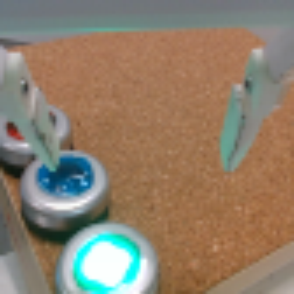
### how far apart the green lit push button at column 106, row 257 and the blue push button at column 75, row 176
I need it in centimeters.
7.3 cm

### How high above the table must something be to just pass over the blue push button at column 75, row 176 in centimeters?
4.5 cm

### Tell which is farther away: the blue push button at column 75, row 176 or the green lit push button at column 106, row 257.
The blue push button

